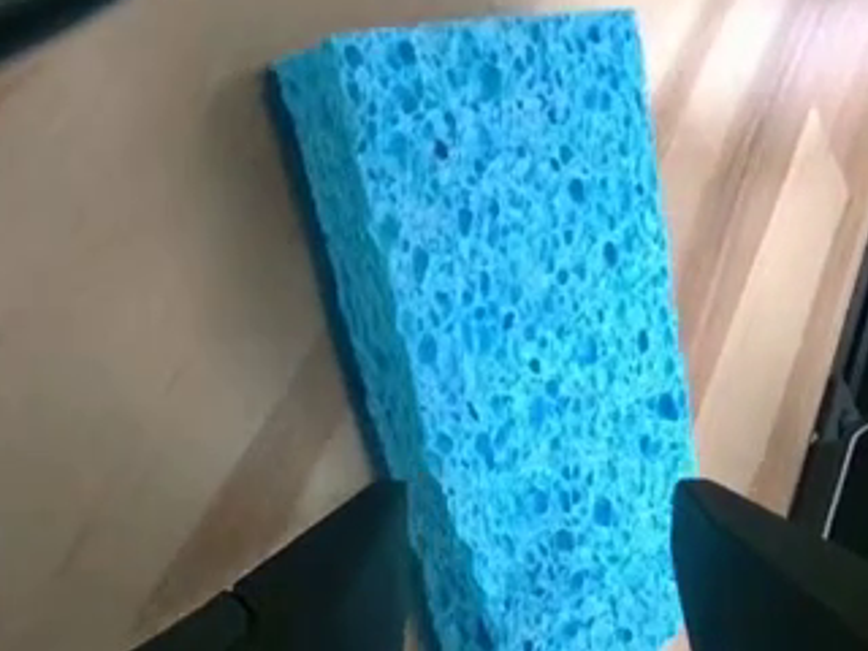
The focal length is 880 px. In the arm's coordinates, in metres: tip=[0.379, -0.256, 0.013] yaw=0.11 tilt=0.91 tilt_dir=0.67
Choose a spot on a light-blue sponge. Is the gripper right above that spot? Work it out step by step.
Light-blue sponge: pixel (503, 337)
Where the gripper would land: (486, 521)
Offset right in the image ≈ 0.001 m
Offset up in the image ≈ 0.024 m
Image right, in the arm's axes = (cos(yaw), sin(yaw)) = (cos(0.11), sin(0.11)) = (0.994, 0.110)
Image up, in the arm's axes = (-sin(yaw), cos(yaw)) = (-0.110, 0.994)
Move = offset right · image right + offset up · image up = 0.001 · (0.994, 0.110) + 0.024 · (-0.110, 0.994) = (-0.002, 0.024) m
New position = tip + move = (0.379, -0.256) + (-0.002, 0.024) = (0.377, -0.232) m
Distance to move = √((-0.002)² + 0.024²) = 0.024 m
Lined up (within 0.02 m)? 0.024 ≥ 0.02, so no
